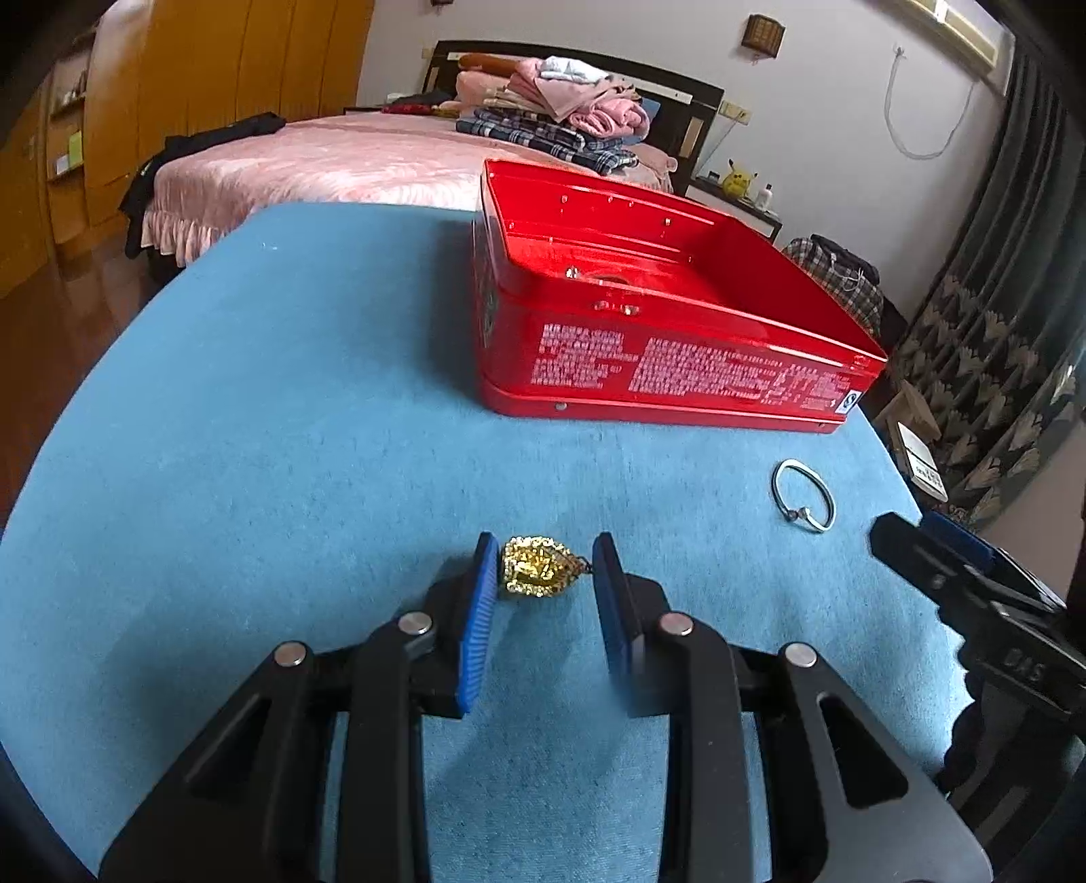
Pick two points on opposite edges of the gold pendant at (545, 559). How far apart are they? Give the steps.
Real span ~ 1.9 cm
Edge pixels: (545, 536), (545, 597)
Apparent span = 597 - 536 = 61 px
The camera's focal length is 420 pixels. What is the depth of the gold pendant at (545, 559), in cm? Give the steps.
Depth = focal length * real span / apparent span = 420 * 1.9 / 61 = 13.1 cm
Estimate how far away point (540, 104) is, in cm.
101.1
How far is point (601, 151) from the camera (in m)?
1.088
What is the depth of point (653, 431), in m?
0.197
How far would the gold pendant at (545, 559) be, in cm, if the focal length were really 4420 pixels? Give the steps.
Depth = focal length * real span / apparent span = 4420 * 1.9 / 61 = 137.7 cm
